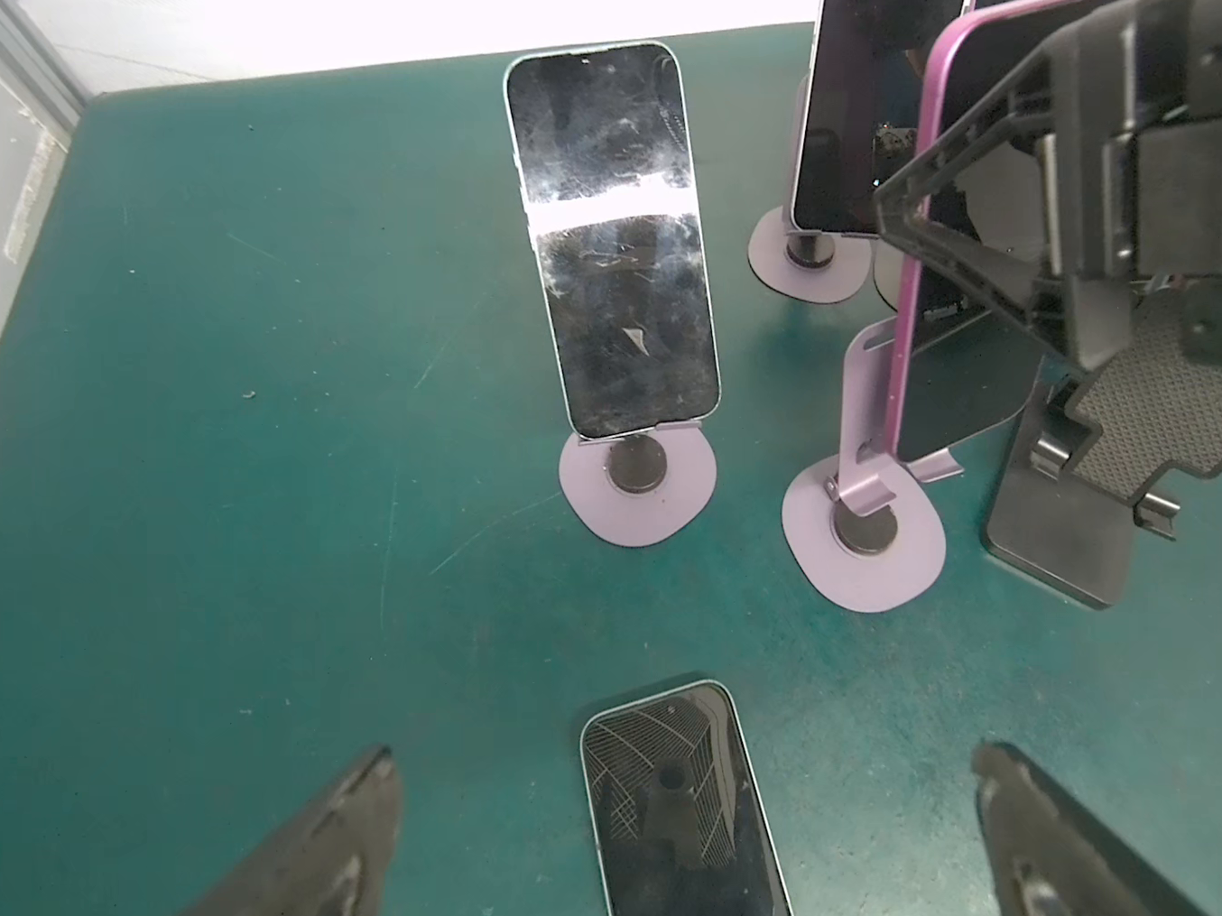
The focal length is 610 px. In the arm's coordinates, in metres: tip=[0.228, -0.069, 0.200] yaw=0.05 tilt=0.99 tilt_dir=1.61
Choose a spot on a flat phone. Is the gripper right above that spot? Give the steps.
Flat phone: pixel (692, 856)
Where the gripper would land: (671, 802)
Error right in the picture ≈ 0.009 m
Error up in the picture ≈ -0.018 m
Picture right, in the arm's axes = (cos(yaw), sin(yaw)) = (cos(0.05), sin(0.05)) = (0.999, 0.050)
Picture up, in the arm's axes = (-sin(yaw), cos(yaw)) = (-0.050, 0.999)
Move = error right × picture right + error up × picture up = 0.009 × (0.999, 0.050) + (-0.018) × (-0.050, 0.999) = (0.010, -0.018) m
Goal = tip + move = (0.228, -0.069) + (0.010, -0.018) = (0.238, -0.087) m
Distance to move = √(0.010² + (-0.018)²) = 0.021 m
Lined up (within 0.02 m)? 0.021 ≥ 0.02, so no
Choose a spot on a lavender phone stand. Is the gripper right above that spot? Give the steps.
Lavender phone stand: pixel (861, 537)
Where the gripper would land: (671, 802)
Error right in the picture ≈ 0.100 m
Error up in the picture ≈ 0.114 m
Picture right, in the arm's axes = (cos(yaw), sin(yaw)) = (cos(0.05), sin(0.05)) = (0.999, 0.050)
Picture up, in the arm's axes = (-sin(yaw), cos(yaw)) = (-0.050, 0.999)
Move = error right × picture right + error up × picture up = 0.100 × (0.999, 0.050) + 0.114 × (-0.050, 0.999) = (0.094, 0.119) m
Goal = tip + move = (0.228, -0.069) + (0.094, 0.119) = (0.322, 0.050) m
Distance to move = √(0.094² + 0.119²) = 0.152 m
Lined up (within 0.02 m)? 0.152 ≥ 0.02, so no
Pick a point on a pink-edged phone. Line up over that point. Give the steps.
Pink-edged phone: pixel (911, 312)
Where the gripper would land: (671, 802)
Error right in the picture ≈ 0.083 m
Error up in the picture ≈ 0.139 m
Picture right, in the arm's axes = (cos(yaw), sin(yaw)) = (cos(0.05), sin(0.05)) = (0.999, 0.050)
Picture up, in the arm's axes = (-sin(yaw), cos(yaw)) = (-0.050, 0.999)
Move = error right × picture right + error up × picture up = 0.083 × (0.999, 0.050) + 0.139 × (-0.050, 0.999) = (0.076, 0.143) m
Goal = tip + move = (0.228, -0.069) + (0.076, 0.143) = (0.304, 0.074) m
Distance to move = √(0.076² + 0.143²) = 0.162 m
Lined up already (within 0.02 m)? 0.162 ≥ 0.02, so no
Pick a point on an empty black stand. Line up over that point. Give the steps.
Empty black stand: pixel (1142, 444)
Where the gripper would land: (671, 802)
Error right in the picture ≈ 0.218 m
Error up in the picture ≈ 0.133 m
Picture right, in the arm's axes = (cos(yaw), sin(yaw)) = (cos(0.05), sin(0.05)) = (0.999, 0.050)
Picture up, in the arm's axes = (-sin(yaw), cos(yaw)) = (-0.050, 0.999)
Move = error right × picture right + error up × picture up = 0.218 × (0.999, 0.050) + 0.133 × (-0.050, 0.999) = (0.211, 0.144) m
Goal = tip + move = (0.228, -0.069) + (0.211, 0.144) = (0.439, 0.075) m
Distance to move = √(0.211² + 0.144²) = 0.255 m
Lined up already (within 0.02 m)? 0.255 ≥ 0.02, so no
